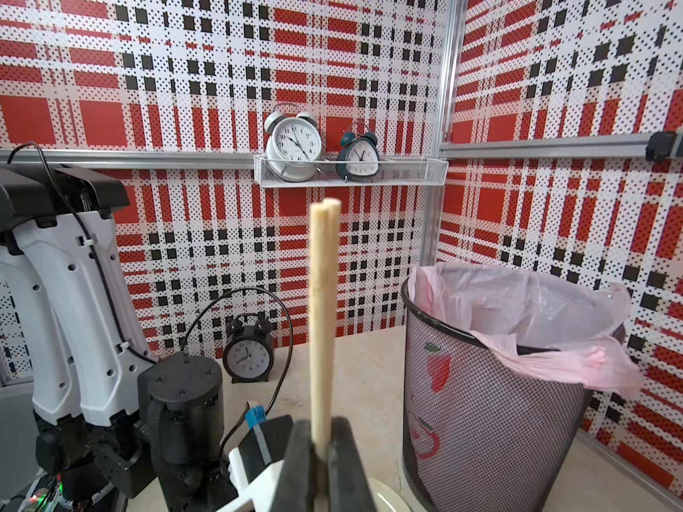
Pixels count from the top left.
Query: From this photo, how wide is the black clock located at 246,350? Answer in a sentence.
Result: The black clock located at 246,350 has a width of 0.098 m.
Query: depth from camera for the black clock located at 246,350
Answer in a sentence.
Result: Looking through the camera, the black clock located at 246,350 is about 0.642 m away.
